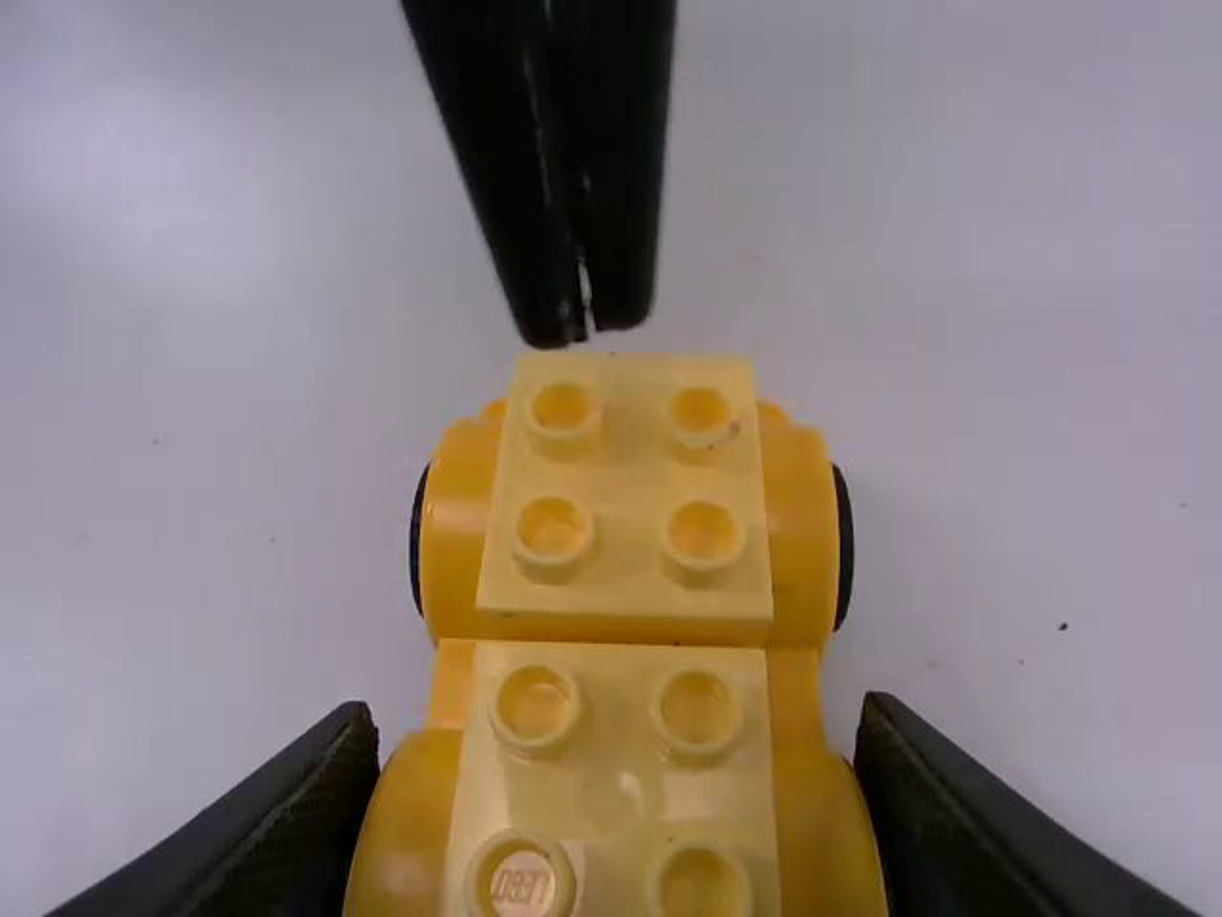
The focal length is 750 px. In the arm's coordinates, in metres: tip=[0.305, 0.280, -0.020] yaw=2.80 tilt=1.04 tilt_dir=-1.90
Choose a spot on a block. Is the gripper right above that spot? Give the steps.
Block: at (613, 797)
Spot straight below the gripper: (618, 741)
Offset right in the image ≈ 0.000 m
Offset up in the image ≈ -0.009 m
Image right, in the arm's axes = (cos(yaw), sin(yaw)) = (cos(2.80), sin(2.80)) = (-0.942, 0.335)
Image up, in the arm's axes = (-sin(yaw), cos(yaw)) = (-0.335, -0.942)
Move = offset right × image right + offset up × image up = 0.000 × (-0.942, 0.335) + (-0.009) × (-0.335, -0.942) = (0.003, 0.008) m
New position = tip + move = (0.305, 0.280) + (0.003, 0.008) = (0.308, 0.288) m
Length of the move = √(0.003² + 0.008²) = 0.009 m
Lined up (within 0.02 m)? 0.009 < 0.02, so yes
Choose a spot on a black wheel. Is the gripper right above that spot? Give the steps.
Black wheel: at (842, 488)
Spot straight below the gripper: (618, 741)
Offset right in the image ≈ 0.033 m
Offset up in the image ≈ 0.033 m
Image right, in the arm's axes = (cos(yaw), sin(yaw)) = (cos(2.80), sin(2.80)) = (-0.942, 0.335)
Image up, in the arm's axes = (-sin(yaw), cos(yaw)) = (-0.335, -0.942)
Move = offset right × image right + offset up × image up = 0.033 × (-0.942, 0.335) + 0.033 × (-0.335, -0.942) = (-0.042, -0.020) m
New position = tip + move = (0.305, 0.280) + (-0.042, -0.020) = (0.263, 0.260) m
Length of the move = √((-0.042)² + (-0.020)²) = 0.047 m
Lined up (within 0.02 m)? 0.047 ≥ 0.02, so no
